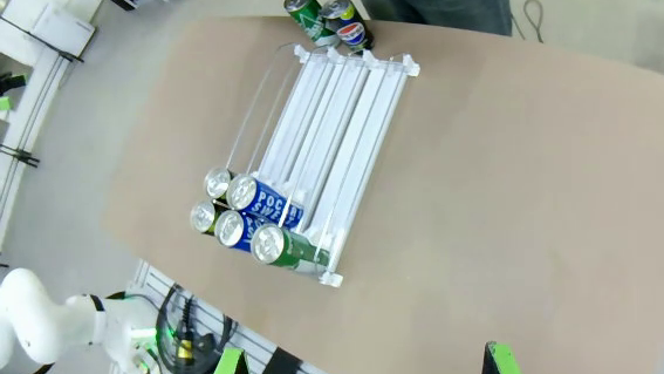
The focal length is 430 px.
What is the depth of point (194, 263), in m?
0.77
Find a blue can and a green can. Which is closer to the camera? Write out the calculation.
Blue can: at (235, 229), depth ≈ 56.1 cm
Green can: at (300, 5), depth ≈ 64.0 cm
Compare the depths: 56.1 < 64.0
Answer: blue can
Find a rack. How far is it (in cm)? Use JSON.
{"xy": [316, 161], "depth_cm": 70.0}
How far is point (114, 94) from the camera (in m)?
2.64
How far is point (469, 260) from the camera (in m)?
0.58
